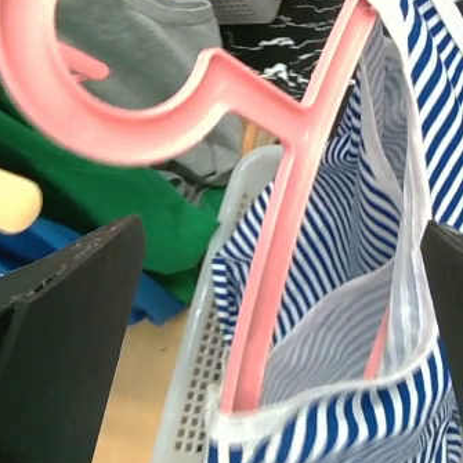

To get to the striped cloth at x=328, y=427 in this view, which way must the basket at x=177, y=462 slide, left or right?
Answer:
Right.
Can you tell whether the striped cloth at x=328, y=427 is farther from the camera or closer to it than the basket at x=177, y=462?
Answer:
Closer.
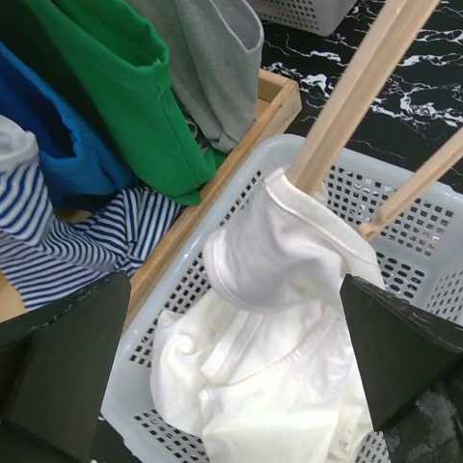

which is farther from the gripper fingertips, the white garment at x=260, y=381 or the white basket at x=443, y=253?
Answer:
The white basket.
